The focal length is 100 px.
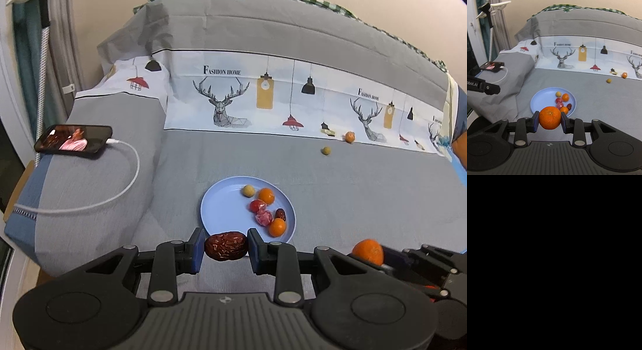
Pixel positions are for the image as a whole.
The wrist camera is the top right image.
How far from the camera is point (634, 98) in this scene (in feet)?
1.387

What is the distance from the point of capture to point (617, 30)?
0.552 metres

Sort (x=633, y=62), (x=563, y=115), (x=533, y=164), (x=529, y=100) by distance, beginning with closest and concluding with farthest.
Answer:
1. (x=533, y=164)
2. (x=563, y=115)
3. (x=529, y=100)
4. (x=633, y=62)

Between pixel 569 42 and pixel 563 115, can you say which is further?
pixel 569 42

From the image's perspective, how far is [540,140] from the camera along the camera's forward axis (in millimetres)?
321

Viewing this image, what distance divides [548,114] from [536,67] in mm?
649

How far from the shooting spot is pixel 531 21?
0.728m

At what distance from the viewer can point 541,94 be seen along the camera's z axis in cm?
49.4

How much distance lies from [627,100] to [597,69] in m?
0.318

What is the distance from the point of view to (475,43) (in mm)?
809

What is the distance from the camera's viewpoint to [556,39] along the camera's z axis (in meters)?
0.717

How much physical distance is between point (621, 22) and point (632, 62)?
0.328 metres

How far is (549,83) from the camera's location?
57.9 centimetres

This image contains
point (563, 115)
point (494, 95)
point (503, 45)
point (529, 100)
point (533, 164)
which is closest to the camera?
point (533, 164)

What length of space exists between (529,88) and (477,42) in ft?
3.152

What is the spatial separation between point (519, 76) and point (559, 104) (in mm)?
252

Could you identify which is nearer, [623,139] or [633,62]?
[623,139]

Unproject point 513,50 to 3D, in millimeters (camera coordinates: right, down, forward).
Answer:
(-275, -250, 612)

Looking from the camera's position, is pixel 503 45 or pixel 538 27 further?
pixel 503 45

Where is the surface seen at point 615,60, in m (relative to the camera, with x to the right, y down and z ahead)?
(0.470, -0.207, 0.648)

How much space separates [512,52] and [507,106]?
15.14 inches

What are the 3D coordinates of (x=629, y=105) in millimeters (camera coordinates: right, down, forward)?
(377, 87, 395)

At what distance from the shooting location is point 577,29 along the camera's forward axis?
2.122ft
